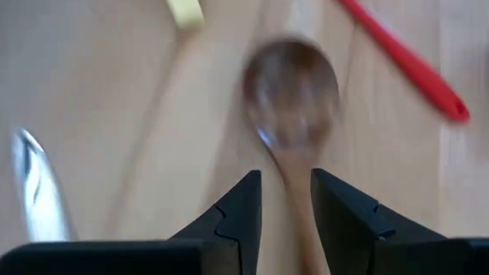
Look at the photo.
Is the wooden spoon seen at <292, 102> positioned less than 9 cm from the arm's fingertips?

Yes

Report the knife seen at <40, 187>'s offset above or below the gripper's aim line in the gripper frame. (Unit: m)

Move 0.024 m down.

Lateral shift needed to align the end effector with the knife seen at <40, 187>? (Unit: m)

Best guess: 0.128 m to the left.

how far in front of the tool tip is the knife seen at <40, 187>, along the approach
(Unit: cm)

3.2 cm ahead.

